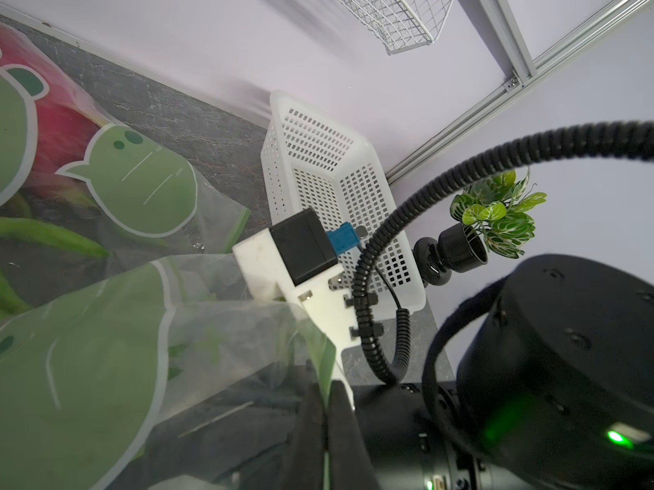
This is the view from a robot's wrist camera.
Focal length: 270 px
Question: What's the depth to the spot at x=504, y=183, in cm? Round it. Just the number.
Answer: 49

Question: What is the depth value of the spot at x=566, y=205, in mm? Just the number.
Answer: 591

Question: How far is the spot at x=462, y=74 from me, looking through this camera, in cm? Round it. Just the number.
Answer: 62

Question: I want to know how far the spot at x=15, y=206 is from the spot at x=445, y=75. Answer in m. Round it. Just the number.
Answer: 0.71

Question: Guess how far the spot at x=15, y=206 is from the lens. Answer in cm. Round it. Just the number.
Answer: 19

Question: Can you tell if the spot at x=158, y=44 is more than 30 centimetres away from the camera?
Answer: Yes.

